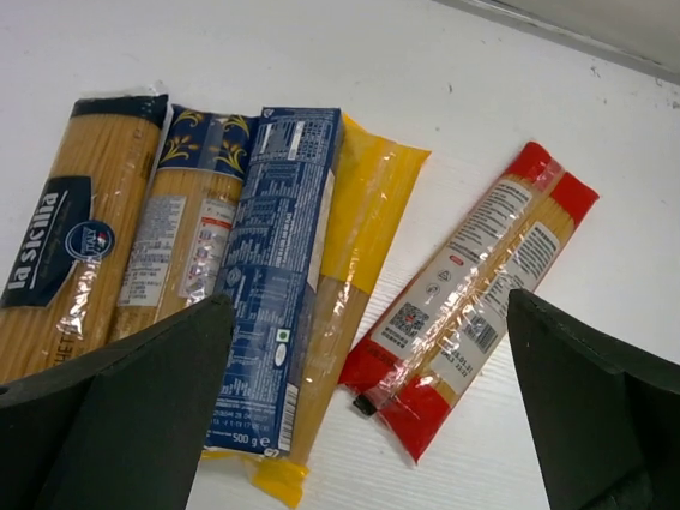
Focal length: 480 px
Question: From what you can see, is the blue box at (272, 257) too wide to fit between fingers opened to 4.3 in? True or false?
Answer: False

Question: For the blue box at (272, 257) to reach the location of the dark label at (43, 263), what distances along the camera's left/right, up/down and forward/back are needed?
Answer: 6.2 in to the left, 0.2 in down, 0.2 in back

